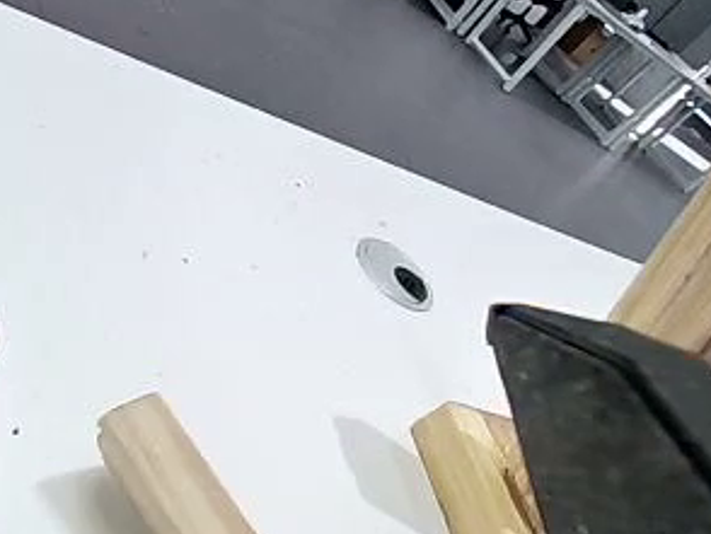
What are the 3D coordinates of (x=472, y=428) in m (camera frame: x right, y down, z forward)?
(0.051, 0.071, 0.320)

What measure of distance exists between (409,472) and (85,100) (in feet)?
0.78

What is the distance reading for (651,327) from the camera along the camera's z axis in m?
0.27

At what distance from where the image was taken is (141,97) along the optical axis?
39.1 cm

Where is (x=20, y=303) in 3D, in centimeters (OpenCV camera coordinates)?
(-11.7, 1.3, 24.5)

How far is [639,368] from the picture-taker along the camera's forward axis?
7.0cm

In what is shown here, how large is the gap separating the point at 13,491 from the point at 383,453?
0.15 metres

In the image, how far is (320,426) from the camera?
29.3 centimetres

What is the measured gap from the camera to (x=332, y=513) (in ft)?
0.85

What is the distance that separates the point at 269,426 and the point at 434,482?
0.08 meters

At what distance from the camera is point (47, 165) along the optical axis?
11.98 inches

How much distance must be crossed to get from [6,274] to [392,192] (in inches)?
12.23

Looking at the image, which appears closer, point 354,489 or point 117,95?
point 354,489

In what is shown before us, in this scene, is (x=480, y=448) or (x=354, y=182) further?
(x=354, y=182)

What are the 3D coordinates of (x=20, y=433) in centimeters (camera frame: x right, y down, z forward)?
(-10.0, 5.0, 20.9)

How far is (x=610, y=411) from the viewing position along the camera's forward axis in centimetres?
7.2

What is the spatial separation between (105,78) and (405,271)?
0.20 meters

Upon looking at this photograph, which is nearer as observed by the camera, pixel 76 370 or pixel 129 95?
pixel 76 370

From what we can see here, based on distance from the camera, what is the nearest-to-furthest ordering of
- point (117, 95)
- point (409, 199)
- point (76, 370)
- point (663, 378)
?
point (663, 378) → point (76, 370) → point (117, 95) → point (409, 199)

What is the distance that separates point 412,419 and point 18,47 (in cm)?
26.2

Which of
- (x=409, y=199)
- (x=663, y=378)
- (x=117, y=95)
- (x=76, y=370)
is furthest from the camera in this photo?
(x=409, y=199)

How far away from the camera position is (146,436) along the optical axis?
20.5 cm

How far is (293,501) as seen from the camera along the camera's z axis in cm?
25.4
